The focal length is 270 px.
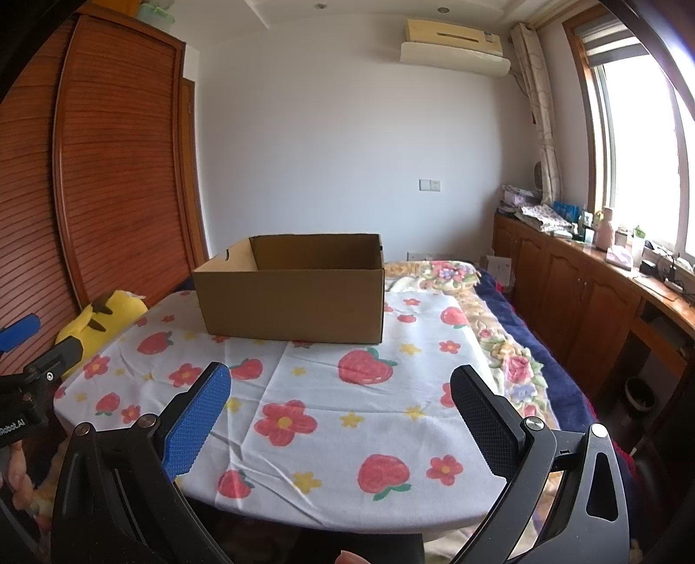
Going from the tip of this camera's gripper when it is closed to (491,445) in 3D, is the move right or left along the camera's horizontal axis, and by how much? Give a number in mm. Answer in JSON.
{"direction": "right", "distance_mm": 48}

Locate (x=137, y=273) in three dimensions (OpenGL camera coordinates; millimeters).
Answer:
(-785, 53, -821)

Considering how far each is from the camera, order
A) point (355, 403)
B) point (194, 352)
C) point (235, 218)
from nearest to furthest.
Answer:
point (355, 403) → point (194, 352) → point (235, 218)

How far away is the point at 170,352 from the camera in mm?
367

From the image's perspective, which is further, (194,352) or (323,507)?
(194,352)

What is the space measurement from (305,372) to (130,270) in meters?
0.880

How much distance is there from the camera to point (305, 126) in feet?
5.642

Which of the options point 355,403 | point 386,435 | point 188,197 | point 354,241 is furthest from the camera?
point 188,197

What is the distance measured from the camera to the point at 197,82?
5.071 feet

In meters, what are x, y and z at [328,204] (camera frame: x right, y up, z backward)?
(-0.095, 0.626, -1.962)

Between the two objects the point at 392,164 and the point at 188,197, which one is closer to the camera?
the point at 188,197

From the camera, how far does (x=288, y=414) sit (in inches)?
10.54

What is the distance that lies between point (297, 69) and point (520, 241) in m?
2.033

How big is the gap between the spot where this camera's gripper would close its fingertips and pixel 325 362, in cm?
23.4

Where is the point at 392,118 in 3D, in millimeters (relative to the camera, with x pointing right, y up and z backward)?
(378, 1223, -1642)

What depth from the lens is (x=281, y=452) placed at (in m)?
0.219

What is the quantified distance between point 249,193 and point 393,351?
6.472 ft

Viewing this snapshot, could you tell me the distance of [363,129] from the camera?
1.700 m

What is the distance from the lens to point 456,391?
0.095 m

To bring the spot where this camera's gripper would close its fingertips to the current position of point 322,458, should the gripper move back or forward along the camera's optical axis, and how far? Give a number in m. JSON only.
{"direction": "forward", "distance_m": 0.085}

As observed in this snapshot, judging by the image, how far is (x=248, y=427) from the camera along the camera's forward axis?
0.248m

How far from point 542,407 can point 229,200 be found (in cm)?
231.7

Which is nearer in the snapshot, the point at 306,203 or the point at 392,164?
the point at 392,164

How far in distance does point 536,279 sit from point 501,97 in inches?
57.35

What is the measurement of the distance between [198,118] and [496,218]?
2582mm

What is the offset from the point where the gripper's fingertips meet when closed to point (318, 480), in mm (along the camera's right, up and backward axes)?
(-21, -135, -63)

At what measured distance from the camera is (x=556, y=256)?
1097mm
